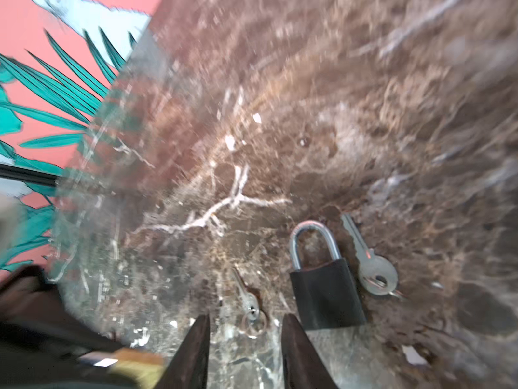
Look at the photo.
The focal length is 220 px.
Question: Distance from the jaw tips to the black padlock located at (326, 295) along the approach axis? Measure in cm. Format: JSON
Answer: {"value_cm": 1.4}

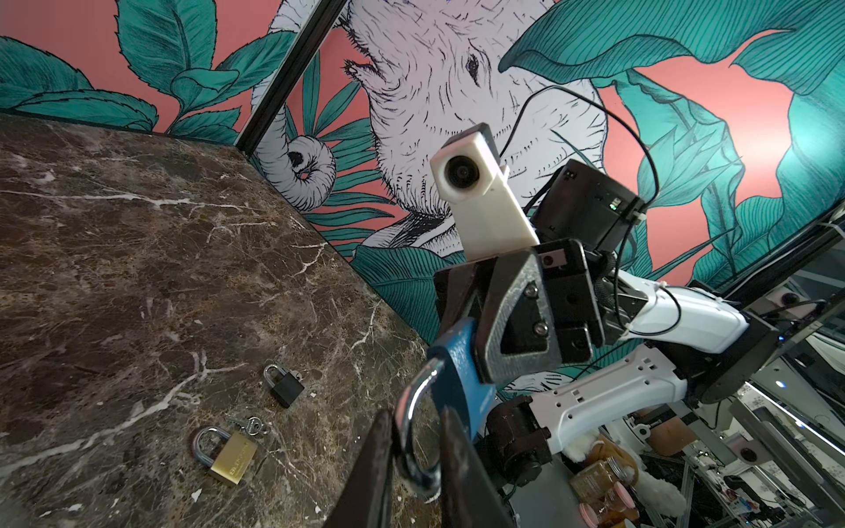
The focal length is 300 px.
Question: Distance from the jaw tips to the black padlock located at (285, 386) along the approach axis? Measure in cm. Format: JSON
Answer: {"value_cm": 18.9}

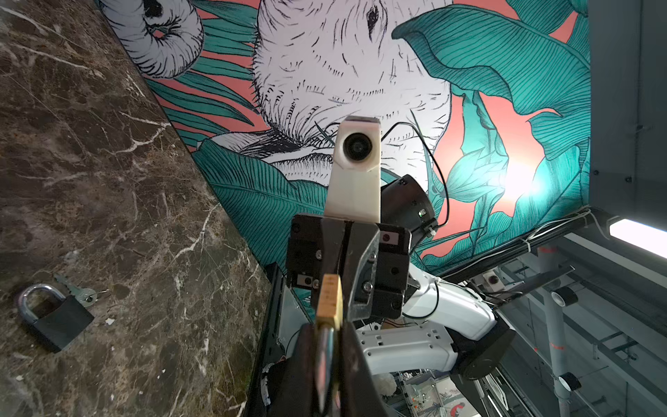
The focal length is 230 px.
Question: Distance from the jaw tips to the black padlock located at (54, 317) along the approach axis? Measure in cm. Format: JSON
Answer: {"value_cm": 6.9}

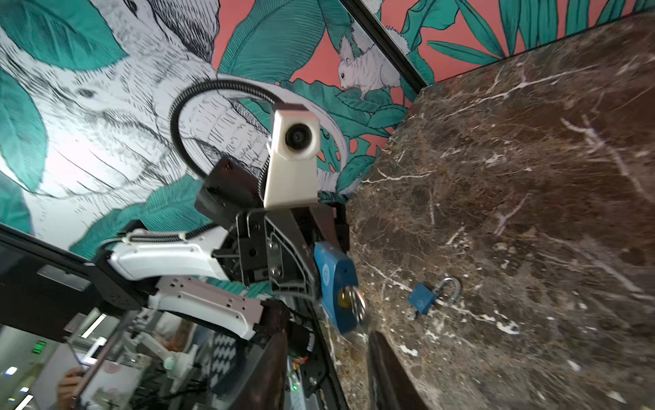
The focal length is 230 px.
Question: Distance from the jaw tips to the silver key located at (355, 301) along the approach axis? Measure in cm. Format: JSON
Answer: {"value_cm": 2.3}

